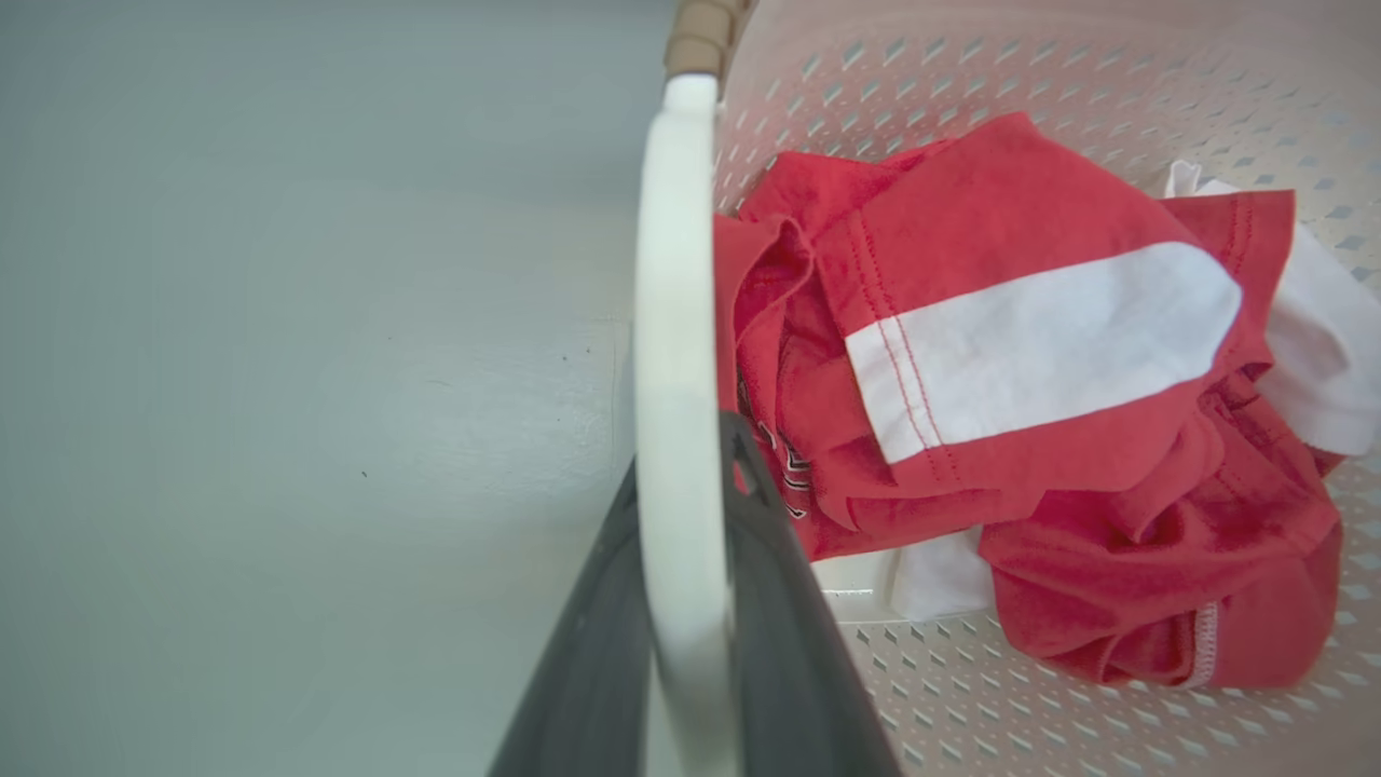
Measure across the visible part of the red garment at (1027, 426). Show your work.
Physical size ≈ 17.7 cm
Edges: (1017, 115), (1036, 654)
Size in the image = √((1036 − 1017)² + (654 − 115)²) = 539 px
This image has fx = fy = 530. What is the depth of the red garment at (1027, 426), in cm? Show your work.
Depth = focal length × physical size / size in the image = 530 × 17.7 / 539 = 17.4 cm
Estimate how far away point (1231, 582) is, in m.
0.156
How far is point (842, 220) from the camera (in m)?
0.155
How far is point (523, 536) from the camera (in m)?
0.239
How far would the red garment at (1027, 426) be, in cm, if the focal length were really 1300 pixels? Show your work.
Depth = focal length × physical size / size in the image = 1300 × 17.7 / 539 = 42.7 cm
